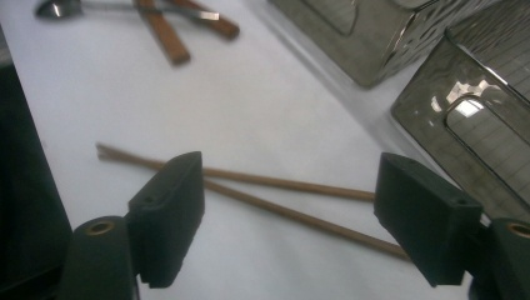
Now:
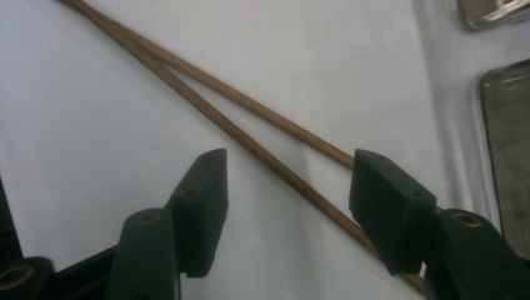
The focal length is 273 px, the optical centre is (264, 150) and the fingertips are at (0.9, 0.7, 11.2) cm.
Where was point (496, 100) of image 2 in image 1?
[408, 119]
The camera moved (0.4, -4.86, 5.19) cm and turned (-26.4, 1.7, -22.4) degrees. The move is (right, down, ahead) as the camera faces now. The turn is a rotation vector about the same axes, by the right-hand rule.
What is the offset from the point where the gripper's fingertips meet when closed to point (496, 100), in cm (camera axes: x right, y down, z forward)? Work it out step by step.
Same point in image 1: (408, 119)
Lens distortion: small
Without the rotation = (408, 119) rotated by (26.4, -1.7, 22.4) degrees = (441, 47)
Shift in x = 441 - 496 = -55 px
Pixels from centre = 441 - 264 = 177 px
Depth = (focal length · move right - pixels from centre · move ahead) / shift = (273 · 0.4 - 177 · 5.19) / (-55) = (109.2 - 918.63) / (-55) = -809.43 / (-55) = 14.7 cm
Right of the camera ≈ 12.7 cm
Down from the camera ≈ -2.7 cm
Offset = (right, down, depth) - fingertips = (12.7, -2.7, 14.7) - (0.9, 0.7, 11.2) = (11.8, -3.4, 3.5) cm
Between the fingers? no
